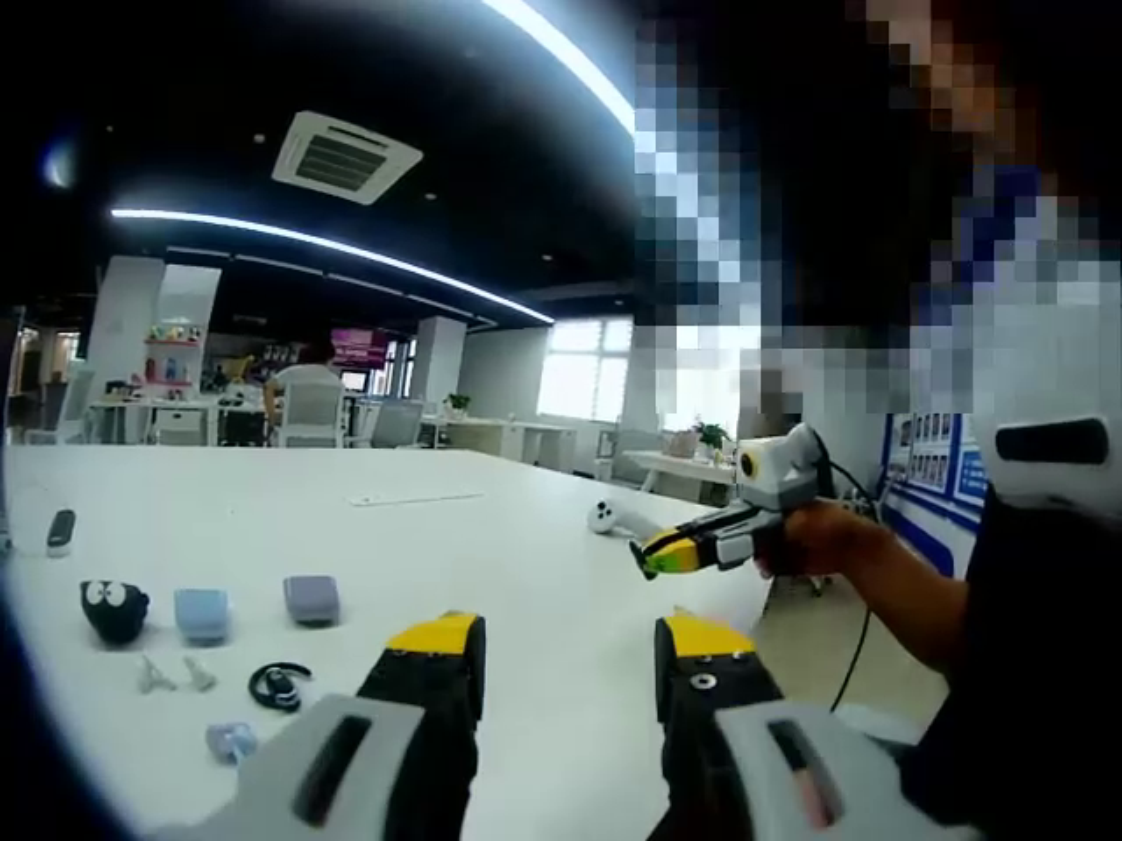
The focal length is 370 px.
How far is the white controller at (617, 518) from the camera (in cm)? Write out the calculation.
True size: about 11.7 cm
Opposite edges: (590, 514), (659, 525)
Apparent size = sqrt((659 - 590)^2 + (525 - 514)^2) = 70 px
Distance from the camera = focal length * true size / apparent size = 370 * 11.7 / 70 = 61.8 cm
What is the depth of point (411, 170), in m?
1.953
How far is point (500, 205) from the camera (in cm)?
257.5
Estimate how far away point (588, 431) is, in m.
5.184
